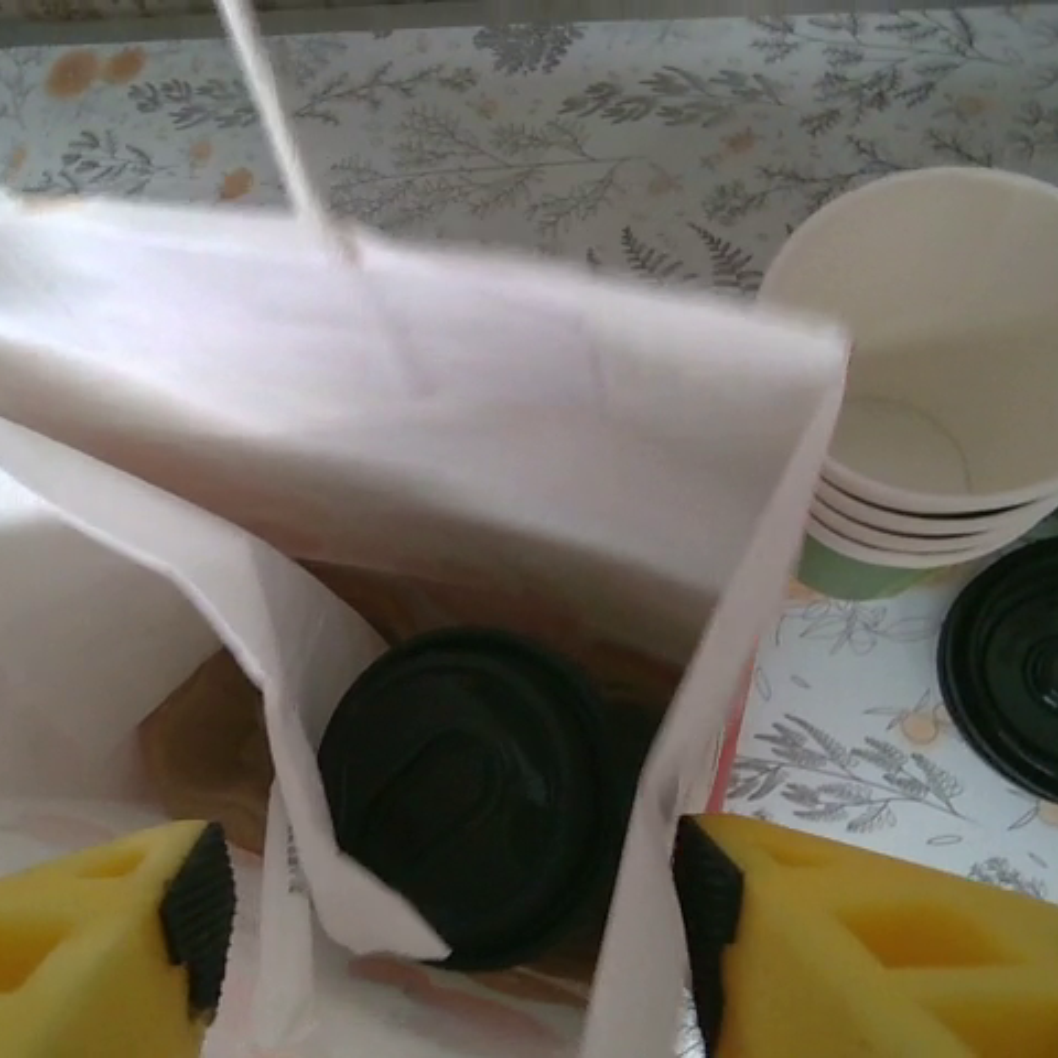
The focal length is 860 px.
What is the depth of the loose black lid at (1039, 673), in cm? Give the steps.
Physical span ≈ 8.3 cm
Endpoints: (1039, 541), (1039, 794)
Span in the image = 794 - 541 = 253 px
Depth = focal length · physical span / span in the image = 860 · 8.3 / 253 = 28.2 cm
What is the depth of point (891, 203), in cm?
21.2
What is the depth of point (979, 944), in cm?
6.7
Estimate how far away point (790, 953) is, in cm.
6.8
